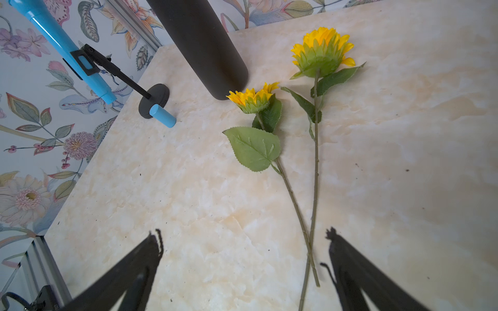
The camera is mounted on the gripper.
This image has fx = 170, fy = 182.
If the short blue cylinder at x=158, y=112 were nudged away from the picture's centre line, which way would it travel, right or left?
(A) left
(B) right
(A)
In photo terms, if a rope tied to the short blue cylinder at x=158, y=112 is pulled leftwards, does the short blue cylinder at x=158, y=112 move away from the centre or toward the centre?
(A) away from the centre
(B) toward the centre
(A)
